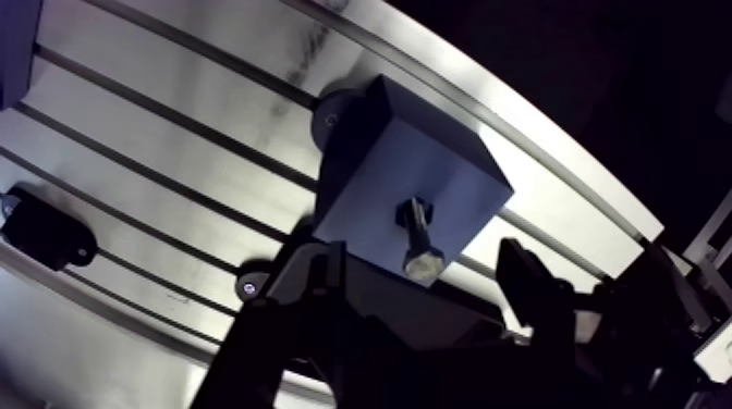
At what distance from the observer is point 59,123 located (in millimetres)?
249

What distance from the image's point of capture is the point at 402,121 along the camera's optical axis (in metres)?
0.178

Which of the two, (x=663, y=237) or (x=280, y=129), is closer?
(x=280, y=129)

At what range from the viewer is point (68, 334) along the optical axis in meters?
0.359

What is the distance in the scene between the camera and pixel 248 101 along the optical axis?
0.794ft

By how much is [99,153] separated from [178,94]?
0.270ft

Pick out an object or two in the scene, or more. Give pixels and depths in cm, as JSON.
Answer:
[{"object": "blue block", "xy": [370, 190], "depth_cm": 19.6}, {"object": "bolt", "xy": [419, 242], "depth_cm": 18.1}]

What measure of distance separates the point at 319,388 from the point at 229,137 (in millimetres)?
287

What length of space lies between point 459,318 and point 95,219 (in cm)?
31.7

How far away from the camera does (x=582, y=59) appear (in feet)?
3.623

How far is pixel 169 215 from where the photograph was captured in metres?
0.289

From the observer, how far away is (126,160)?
0.268 m

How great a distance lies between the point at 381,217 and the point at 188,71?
14.4 centimetres

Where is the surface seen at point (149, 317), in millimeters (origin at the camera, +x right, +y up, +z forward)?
(-190, -103, 356)

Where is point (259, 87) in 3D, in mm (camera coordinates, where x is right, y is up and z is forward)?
(-54, 72, 237)

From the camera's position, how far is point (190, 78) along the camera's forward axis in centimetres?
23.2

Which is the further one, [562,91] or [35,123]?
[562,91]

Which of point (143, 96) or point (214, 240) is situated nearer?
point (143, 96)
